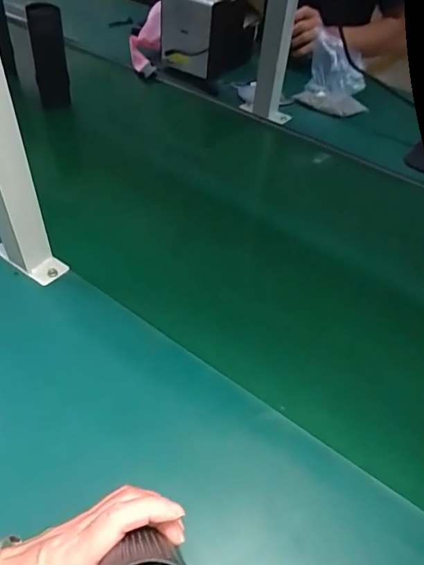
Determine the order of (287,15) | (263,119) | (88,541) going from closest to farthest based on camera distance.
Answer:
1. (88,541)
2. (287,15)
3. (263,119)

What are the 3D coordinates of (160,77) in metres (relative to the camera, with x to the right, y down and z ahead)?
(-0.112, -0.446, 0.959)

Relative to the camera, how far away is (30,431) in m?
0.932

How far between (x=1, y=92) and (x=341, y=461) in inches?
25.08

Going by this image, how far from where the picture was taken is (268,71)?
81.1cm

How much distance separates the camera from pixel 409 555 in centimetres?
35.1

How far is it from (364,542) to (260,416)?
0.133 metres

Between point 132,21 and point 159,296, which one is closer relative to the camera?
point 159,296

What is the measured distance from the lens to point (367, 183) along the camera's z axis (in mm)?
818

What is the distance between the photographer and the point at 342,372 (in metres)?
0.592

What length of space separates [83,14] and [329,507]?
4.102ft

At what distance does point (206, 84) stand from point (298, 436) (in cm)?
77.4

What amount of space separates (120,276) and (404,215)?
2.048ft

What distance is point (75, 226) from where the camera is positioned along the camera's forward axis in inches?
40.47

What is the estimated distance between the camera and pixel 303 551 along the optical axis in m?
0.352

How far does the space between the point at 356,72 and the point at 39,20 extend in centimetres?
58.0

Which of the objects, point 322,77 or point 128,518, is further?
point 322,77

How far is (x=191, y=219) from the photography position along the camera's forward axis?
39.17 inches

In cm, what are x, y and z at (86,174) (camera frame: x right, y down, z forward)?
(-27.3, -23.6, 96.1)

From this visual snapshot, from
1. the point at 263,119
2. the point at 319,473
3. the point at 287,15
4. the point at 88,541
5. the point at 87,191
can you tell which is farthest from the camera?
the point at 87,191

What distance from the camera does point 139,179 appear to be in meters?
0.939

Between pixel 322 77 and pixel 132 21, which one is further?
pixel 132 21

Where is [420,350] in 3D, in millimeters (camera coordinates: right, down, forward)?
(269, 87, 571)
